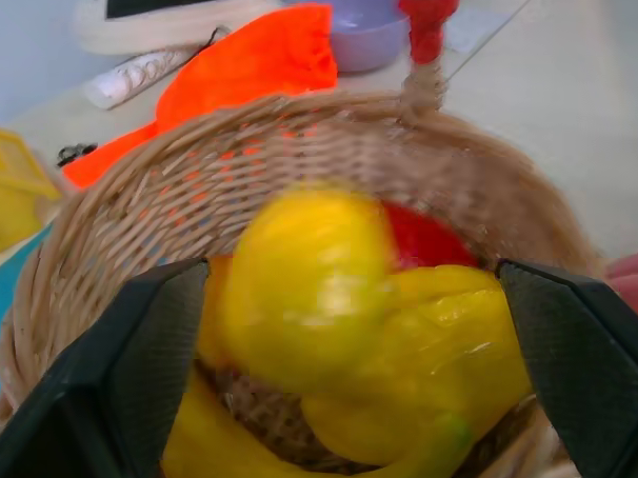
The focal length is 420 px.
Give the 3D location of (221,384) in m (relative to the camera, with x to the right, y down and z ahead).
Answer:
(-0.047, 0.070, 0.199)

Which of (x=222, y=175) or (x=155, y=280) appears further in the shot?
(x=222, y=175)

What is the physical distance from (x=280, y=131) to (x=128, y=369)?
0.170 metres

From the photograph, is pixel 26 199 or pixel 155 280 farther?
pixel 26 199

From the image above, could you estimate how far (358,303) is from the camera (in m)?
0.129

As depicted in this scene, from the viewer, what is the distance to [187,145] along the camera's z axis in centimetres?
20.2

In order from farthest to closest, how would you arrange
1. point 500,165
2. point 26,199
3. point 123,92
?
point 123,92 → point 26,199 → point 500,165

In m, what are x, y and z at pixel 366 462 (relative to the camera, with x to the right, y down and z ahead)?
(0.016, 0.077, 0.143)

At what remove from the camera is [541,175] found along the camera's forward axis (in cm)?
16.1

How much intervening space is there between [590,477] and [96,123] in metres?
0.500

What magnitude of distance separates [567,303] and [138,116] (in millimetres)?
462

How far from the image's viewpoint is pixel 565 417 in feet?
0.249

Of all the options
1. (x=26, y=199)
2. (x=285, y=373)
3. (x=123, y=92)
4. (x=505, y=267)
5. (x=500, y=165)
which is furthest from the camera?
(x=123, y=92)

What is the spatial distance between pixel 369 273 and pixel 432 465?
5.9 centimetres

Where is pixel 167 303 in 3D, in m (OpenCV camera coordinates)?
(-0.028, 0.012, 0.078)

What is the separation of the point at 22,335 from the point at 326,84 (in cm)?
31.3

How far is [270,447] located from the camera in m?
0.186

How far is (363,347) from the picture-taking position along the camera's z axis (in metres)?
0.134

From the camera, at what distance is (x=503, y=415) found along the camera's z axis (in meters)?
0.122

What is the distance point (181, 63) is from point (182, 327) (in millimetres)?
504

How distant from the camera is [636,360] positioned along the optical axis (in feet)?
0.201

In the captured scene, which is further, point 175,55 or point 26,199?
point 175,55

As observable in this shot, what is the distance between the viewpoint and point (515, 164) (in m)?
0.169
